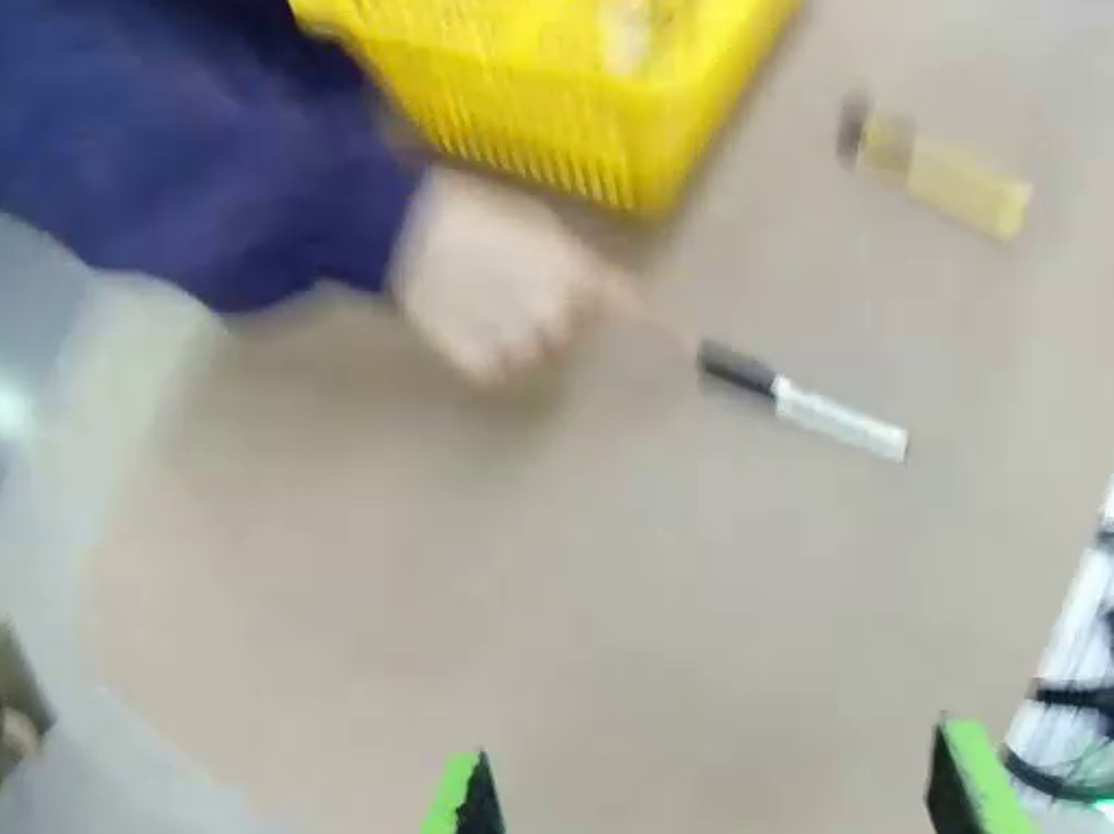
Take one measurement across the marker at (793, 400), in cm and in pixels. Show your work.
Real size ≈ 14.0 cm
Edge pixels: (697, 354), (905, 454)
Size in pixels = sqrt((905 - 697)^2 + (454 - 354)^2) = 231 px
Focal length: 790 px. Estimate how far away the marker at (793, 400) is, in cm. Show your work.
Distance = focal length * real size / size in pixels = 790 * 14.0 / 231 = 47.9 cm
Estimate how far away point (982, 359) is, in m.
0.475
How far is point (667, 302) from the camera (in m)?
0.480
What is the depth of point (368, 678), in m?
0.447
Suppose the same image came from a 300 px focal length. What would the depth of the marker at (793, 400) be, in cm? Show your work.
Distance = focal length * real size / size in pixels = 300 * 14.0 / 231 = 18.2 cm
